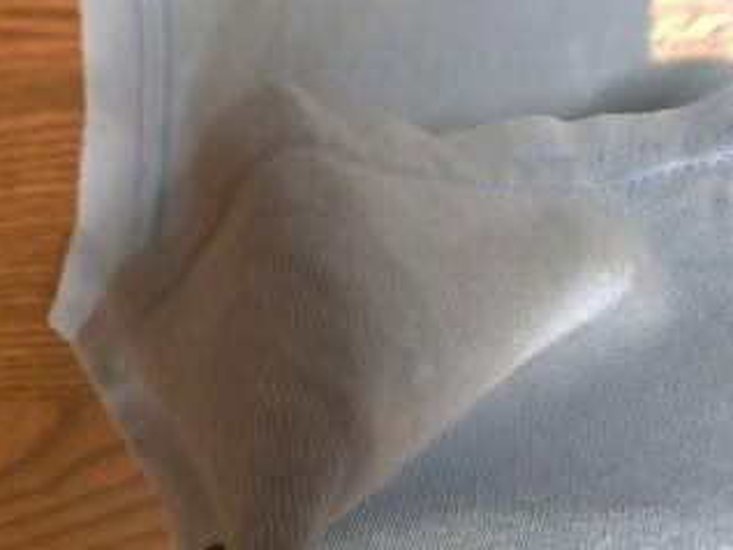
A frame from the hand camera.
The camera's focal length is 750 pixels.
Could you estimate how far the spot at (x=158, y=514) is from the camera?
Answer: About 22.2 cm from the camera.
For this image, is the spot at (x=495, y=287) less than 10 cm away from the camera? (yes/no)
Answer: No.
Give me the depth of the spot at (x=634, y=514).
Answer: That's 20.4 cm.
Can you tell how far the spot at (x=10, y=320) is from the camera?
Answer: Its depth is about 20.3 cm.
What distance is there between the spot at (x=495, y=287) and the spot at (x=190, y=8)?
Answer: Around 10.2 cm, point to point.
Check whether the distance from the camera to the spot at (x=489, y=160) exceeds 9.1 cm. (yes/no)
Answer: Yes.
